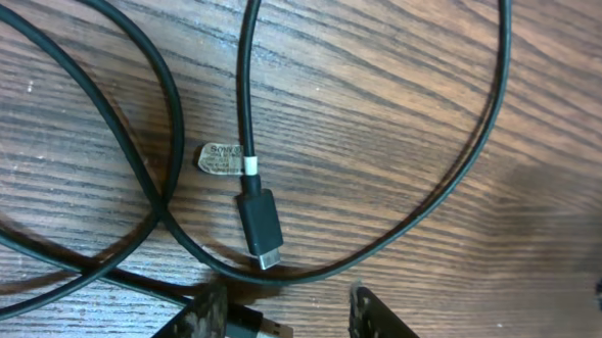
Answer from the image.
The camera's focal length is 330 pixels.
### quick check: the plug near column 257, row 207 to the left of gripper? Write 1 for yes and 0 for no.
1

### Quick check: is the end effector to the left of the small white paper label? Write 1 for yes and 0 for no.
0

